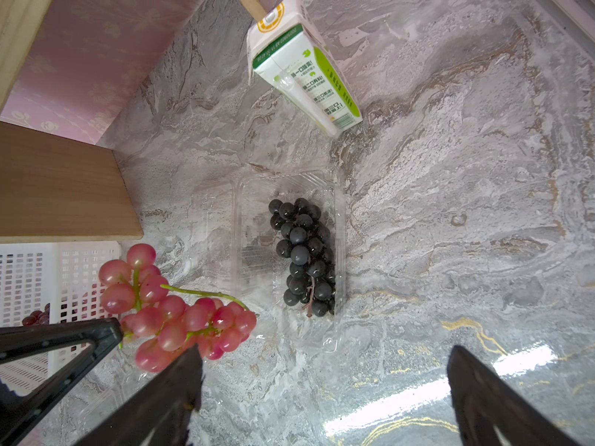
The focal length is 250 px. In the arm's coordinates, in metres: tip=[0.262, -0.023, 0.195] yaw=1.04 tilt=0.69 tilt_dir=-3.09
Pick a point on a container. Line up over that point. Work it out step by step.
Container: at (311, 335)
Where the gripper would land: (394, 287)
Gap right in the picture ≈ -0.099 m
Gap up in the picture ≈ -0.060 m
Picture right, in the arm's axes = (cos(yaw), sin(yaw)) = (cos(1.04), sin(1.04)) = (0.506, 0.862)
Picture up, in the arm's axes = (-sin(yaw), cos(yaw)) = (-0.862, 0.506)
Move = gap right × picture right + gap up × picture up = -0.099 × (0.506, 0.862) + (-0.060) × (-0.862, 0.506) = (0.002, -0.116) m
Target = tip + move = (0.262, -0.023) + (0.002, -0.116) = (0.264, -0.139) m
Distance to move = √(0.002² + (-0.116)²) = 0.116 m
Lined up already (within 0.02 m)? 0.116 ≥ 0.02, so no
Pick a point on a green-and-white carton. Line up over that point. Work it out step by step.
Green-and-white carton: at (291, 59)
Where the gripper would land: (394, 287)
Gap right in the picture ≈ -0.046 m
Gap up in the picture ≈ 0.160 m
Picture right, in the arm's axes = (cos(yaw), sin(yaw)) = (cos(1.04), sin(1.04)) = (0.506, 0.862)
Picture up, in the arm's axes = (-sin(yaw), cos(yaw)) = (-0.862, 0.506)
Move = gap right × picture right + gap up × picture up = -0.046 × (0.506, 0.862) + 0.160 × (-0.862, 0.506) = (-0.161, 0.041) m
Target = tip + move = (0.262, -0.023) + (-0.161, 0.041) = (0.101, 0.018) m
Distance to move = √((-0.161)² + 0.041²) = 0.166 m
Lined up already (within 0.02 m)? 0.166 ≥ 0.02, so no
